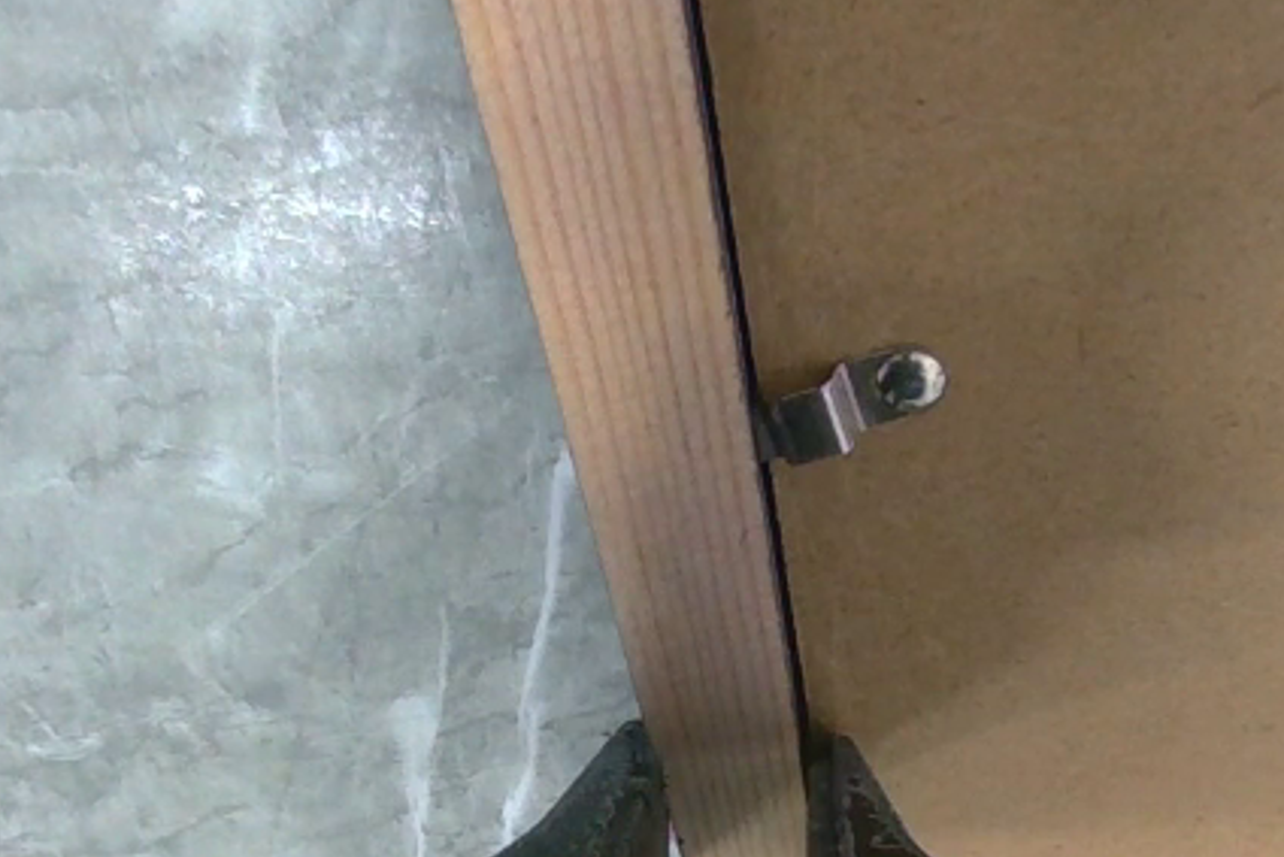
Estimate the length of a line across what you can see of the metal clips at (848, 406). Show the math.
Actual size ≈ 1.8 cm
Endpoints: (768, 451), (935, 358)
Apparent size = √((935 - 768)² + (451 - 358)²) = 191 px
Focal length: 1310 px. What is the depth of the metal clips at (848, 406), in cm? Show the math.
Distance from the camera = focal length · actual size / apparent size = 1310 · 1.8 / 191 = 12.3 cm
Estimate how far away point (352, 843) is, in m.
0.17
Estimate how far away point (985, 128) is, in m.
0.11
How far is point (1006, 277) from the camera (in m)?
0.12
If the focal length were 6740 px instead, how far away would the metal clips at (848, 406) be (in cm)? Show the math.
Distance from the camera = focal length · actual size / apparent size = 6740 · 1.8 / 191 = 63.5 cm
